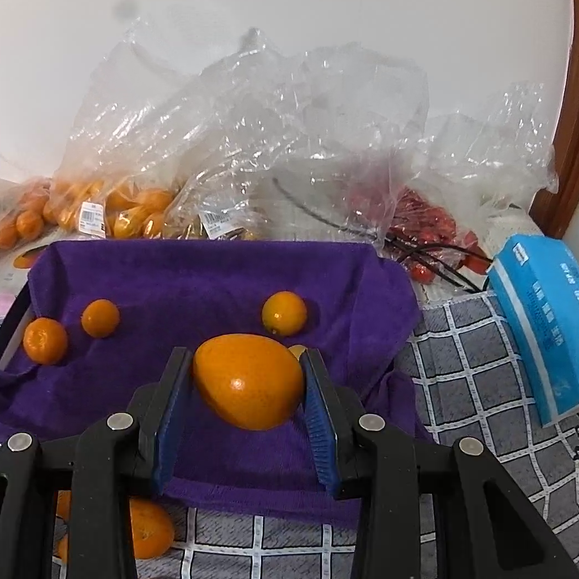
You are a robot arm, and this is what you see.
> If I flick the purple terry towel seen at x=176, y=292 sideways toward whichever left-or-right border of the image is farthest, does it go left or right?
right
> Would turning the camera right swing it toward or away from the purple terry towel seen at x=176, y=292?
away from
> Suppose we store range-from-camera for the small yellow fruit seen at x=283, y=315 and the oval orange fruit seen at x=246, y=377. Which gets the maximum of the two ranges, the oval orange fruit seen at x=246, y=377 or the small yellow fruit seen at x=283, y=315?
the small yellow fruit
